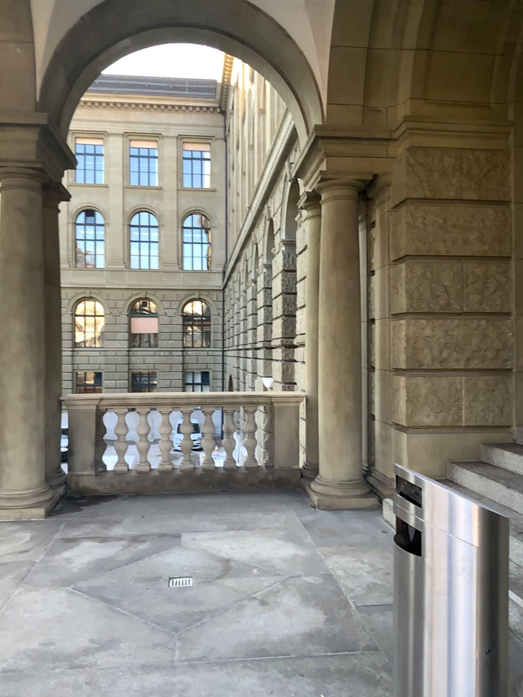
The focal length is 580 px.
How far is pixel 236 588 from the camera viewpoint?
3484 mm

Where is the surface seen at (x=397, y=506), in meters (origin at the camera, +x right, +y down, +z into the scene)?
(0.98, 1.19, 4.14)

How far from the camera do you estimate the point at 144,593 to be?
134 inches

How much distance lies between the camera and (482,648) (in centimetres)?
183

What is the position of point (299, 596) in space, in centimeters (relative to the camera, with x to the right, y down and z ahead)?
(23, 149, 337)

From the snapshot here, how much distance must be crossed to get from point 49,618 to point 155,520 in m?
1.84

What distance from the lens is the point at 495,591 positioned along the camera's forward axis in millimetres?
1805

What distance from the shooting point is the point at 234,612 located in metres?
3.17

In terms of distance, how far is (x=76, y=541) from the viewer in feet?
14.2

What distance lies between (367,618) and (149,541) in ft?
6.12

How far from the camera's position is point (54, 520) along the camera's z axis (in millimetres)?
4902

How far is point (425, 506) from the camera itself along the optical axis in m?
1.83

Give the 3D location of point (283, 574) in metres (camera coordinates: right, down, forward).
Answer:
(0.15, 1.49, 3.69)

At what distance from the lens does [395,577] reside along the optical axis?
361cm
